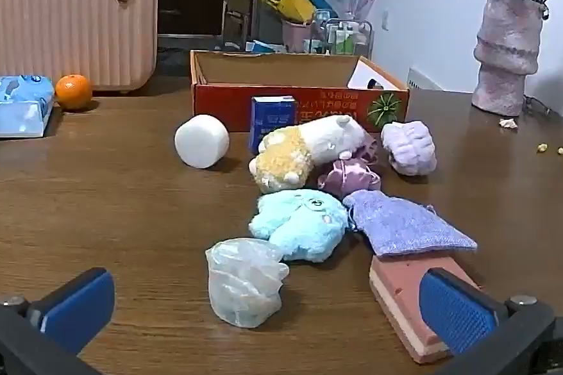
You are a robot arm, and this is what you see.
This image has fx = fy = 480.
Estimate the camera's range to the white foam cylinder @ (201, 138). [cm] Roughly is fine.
roughly 56 cm
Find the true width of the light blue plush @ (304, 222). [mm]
roughly 89 mm
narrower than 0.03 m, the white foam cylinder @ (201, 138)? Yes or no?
no
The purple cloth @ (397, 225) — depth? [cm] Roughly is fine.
roughly 41 cm
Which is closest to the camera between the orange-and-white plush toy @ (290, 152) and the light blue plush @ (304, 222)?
the light blue plush
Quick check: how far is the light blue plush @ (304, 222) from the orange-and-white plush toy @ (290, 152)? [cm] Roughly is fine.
roughly 11 cm
